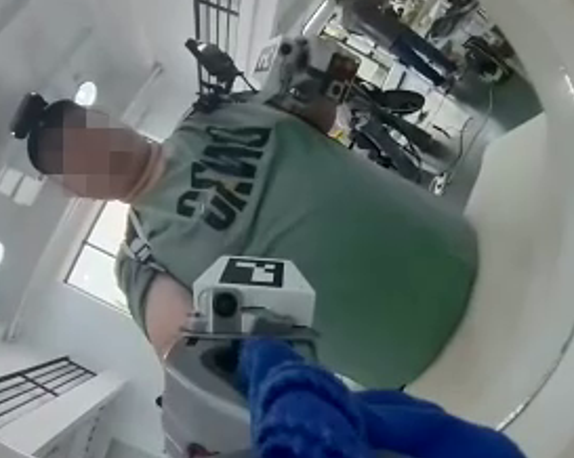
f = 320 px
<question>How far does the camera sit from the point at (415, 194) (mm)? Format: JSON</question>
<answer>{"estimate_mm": 603}</answer>
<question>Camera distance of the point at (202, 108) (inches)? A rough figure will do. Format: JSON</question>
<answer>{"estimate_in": 27}</answer>
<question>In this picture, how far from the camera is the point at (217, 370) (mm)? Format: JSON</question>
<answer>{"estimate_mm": 167}</answer>
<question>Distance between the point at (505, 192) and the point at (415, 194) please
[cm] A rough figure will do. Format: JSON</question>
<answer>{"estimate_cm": 18}</answer>
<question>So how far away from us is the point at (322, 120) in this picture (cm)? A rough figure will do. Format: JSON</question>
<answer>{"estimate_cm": 66}</answer>
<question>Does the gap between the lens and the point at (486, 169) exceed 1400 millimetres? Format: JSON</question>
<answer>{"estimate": false}</answer>
